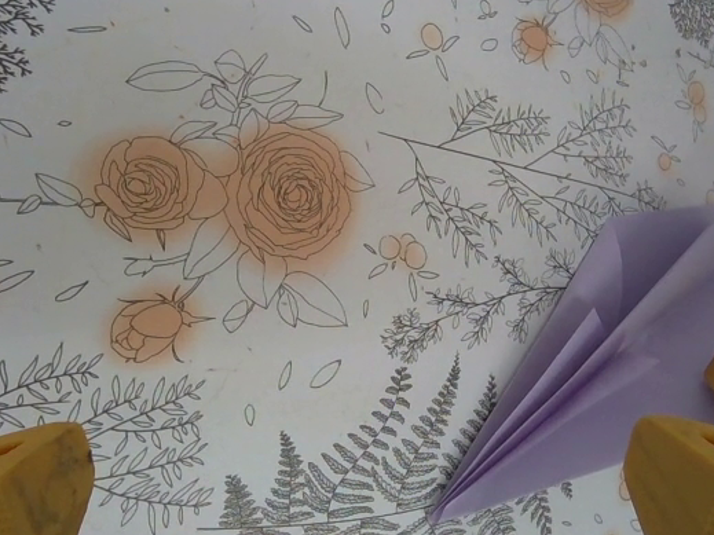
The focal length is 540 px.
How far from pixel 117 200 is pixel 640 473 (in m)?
0.134

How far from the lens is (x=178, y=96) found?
150 millimetres

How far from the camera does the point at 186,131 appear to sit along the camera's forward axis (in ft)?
0.498

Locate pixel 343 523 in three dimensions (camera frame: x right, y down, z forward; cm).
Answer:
(-0.4, 8.3, 17.8)

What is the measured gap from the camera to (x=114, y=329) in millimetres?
145

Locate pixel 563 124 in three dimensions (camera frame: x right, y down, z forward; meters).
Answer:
(0.084, -0.058, 0.218)

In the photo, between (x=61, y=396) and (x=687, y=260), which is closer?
(x=61, y=396)

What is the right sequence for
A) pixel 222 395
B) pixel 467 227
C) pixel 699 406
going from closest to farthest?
pixel 222 395 < pixel 467 227 < pixel 699 406

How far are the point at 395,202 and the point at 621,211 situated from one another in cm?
11.4

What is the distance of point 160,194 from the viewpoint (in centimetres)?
14.9

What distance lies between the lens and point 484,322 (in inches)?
7.97

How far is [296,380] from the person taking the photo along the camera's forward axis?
0.556 ft

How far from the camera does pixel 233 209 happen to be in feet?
0.520

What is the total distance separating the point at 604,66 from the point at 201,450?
21.7 cm

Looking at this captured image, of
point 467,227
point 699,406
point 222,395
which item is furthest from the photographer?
point 699,406

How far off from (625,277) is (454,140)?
4.08 inches

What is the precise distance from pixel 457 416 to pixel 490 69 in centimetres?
12.8

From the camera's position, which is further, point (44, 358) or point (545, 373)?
point (545, 373)

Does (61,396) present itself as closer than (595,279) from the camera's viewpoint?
Yes

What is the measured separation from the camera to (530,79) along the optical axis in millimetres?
209

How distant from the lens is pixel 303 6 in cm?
16.6

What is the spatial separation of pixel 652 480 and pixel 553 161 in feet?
0.499

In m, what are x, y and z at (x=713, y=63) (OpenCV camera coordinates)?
(0.175, -0.100, 0.263)
